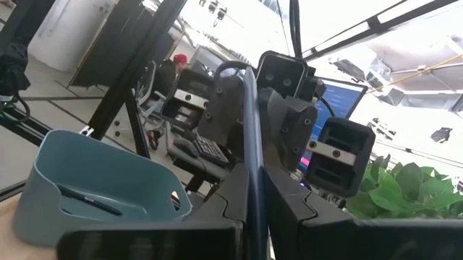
From the end effector fingertips to the dark blue pen located at (249, 144) it is 1.3 cm.
